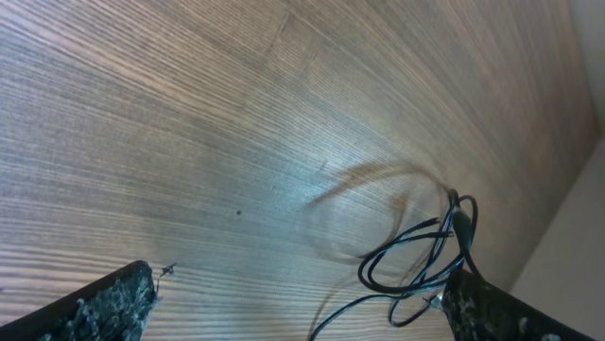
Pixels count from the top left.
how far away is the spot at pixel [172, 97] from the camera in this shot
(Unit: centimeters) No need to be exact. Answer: 21 cm.
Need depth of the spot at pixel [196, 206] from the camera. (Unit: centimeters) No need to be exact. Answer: 25 cm.
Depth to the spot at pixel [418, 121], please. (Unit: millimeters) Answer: 361 mm.
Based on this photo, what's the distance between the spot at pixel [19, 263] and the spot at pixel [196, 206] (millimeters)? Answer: 112 mm.
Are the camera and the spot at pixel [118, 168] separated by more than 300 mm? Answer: No.
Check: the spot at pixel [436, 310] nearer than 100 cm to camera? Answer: Yes.
